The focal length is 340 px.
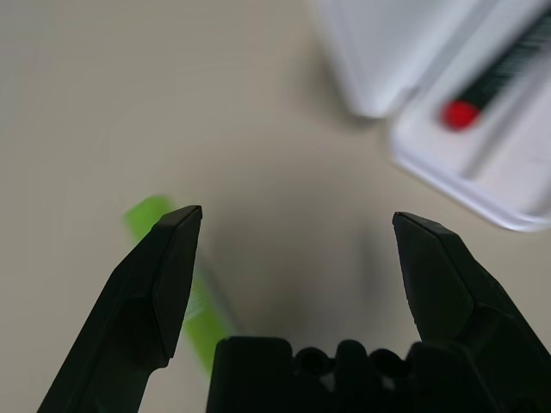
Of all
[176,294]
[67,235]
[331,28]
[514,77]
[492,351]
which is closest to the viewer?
[492,351]

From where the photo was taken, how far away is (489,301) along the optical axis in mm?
72

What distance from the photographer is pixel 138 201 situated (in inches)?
7.89

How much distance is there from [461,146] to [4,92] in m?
0.304

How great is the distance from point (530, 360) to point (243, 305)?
130 millimetres

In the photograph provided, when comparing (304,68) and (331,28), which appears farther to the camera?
(304,68)

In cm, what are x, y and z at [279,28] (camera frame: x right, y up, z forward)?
(0.2, 11.1, 20.9)

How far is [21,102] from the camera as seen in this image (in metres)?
0.240

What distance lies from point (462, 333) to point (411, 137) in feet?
0.390

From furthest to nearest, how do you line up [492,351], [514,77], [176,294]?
[514,77] → [176,294] → [492,351]

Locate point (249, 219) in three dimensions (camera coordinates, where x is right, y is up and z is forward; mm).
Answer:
(-14, -6, 184)

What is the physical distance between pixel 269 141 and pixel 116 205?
99 millimetres

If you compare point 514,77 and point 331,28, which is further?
point 514,77

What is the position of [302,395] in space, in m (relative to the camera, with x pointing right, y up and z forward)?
(0.004, -0.030, 0.053)

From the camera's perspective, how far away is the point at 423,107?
175 millimetres

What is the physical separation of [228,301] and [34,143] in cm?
17.5

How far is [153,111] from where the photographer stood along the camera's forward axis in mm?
215

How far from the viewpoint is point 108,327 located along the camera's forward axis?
0.229 ft

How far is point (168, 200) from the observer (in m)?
0.197

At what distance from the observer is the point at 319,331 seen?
0.531ft

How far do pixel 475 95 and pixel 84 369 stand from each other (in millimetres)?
186

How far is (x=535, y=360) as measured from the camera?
0.205ft

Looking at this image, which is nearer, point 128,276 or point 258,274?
point 128,276
